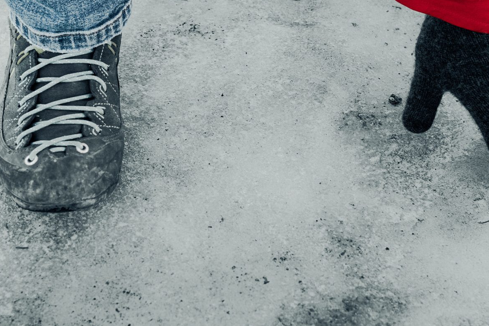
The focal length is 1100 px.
the gray hiking boot at (59, 125) range from camera:
918 millimeters
estimated 3D distance, the gray hiking boot at (59, 125) to the boot toe cap at (62, 175):
50 millimeters
pixel (86, 229) distance to camera:
890 millimeters
the boot toe cap at (62, 175) distance to camera:
888 millimeters
depth to the gray knitted glove:
891 millimeters
